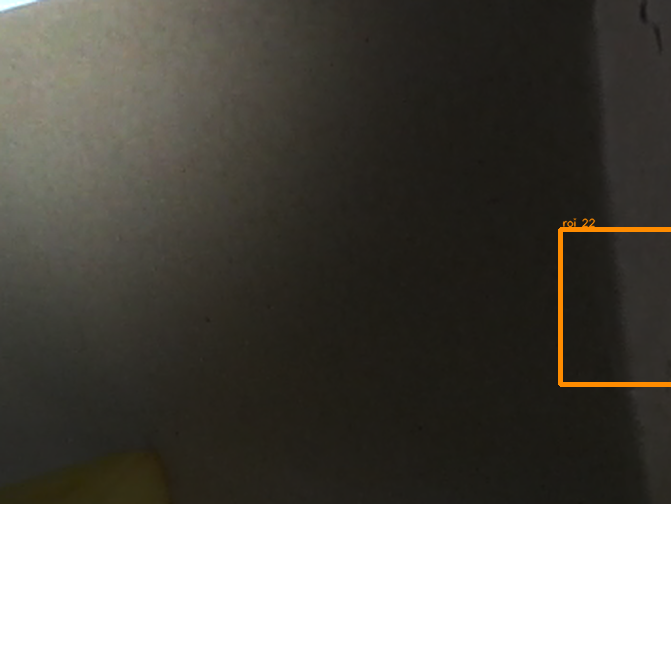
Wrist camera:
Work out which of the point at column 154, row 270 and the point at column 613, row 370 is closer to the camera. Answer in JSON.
{"value": "point at column 613, row 370"}
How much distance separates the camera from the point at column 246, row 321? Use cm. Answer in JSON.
{"value_cm": 8.2}
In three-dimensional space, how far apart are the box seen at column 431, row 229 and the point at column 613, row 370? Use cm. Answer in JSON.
{"value_cm": 2.0}
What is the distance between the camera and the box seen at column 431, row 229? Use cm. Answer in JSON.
{"value_cm": 6.5}
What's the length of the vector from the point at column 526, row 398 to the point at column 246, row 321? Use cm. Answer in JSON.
{"value_cm": 3.1}
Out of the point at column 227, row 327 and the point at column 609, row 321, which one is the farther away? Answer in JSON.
{"value": "point at column 227, row 327"}
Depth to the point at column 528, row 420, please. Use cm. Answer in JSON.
{"value_cm": 6.8}
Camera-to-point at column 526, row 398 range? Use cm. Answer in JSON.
{"value_cm": 6.7}
